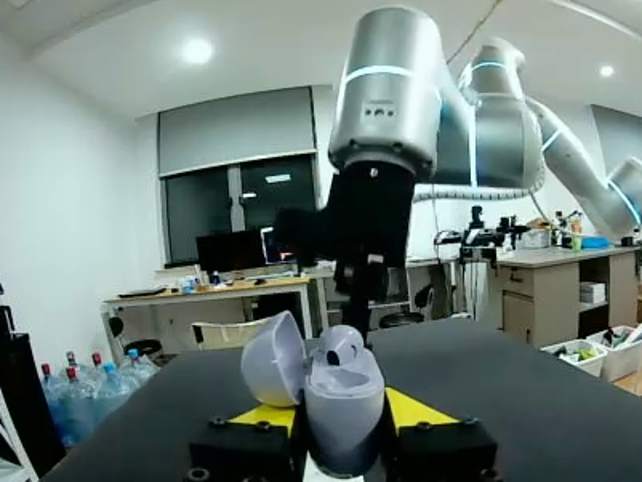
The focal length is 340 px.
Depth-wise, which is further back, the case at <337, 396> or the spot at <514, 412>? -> The spot at <514, 412>.
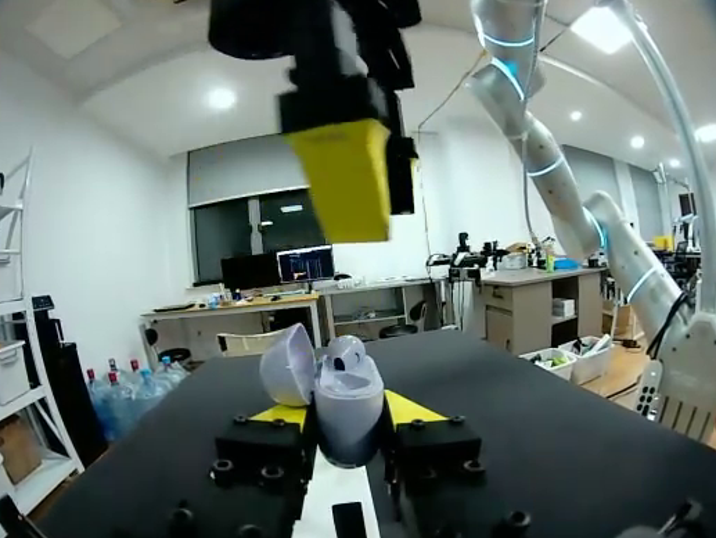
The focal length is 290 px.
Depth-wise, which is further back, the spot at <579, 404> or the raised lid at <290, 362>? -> The spot at <579, 404>.
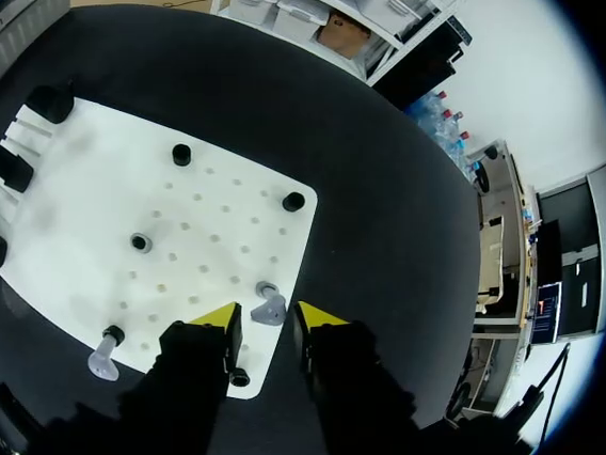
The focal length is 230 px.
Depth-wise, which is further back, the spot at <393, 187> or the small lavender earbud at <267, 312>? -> The spot at <393, 187>.
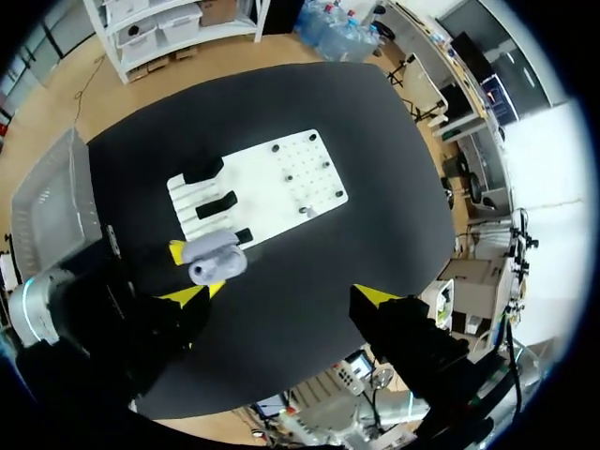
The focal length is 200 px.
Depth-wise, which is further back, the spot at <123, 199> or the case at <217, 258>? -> The spot at <123, 199>.
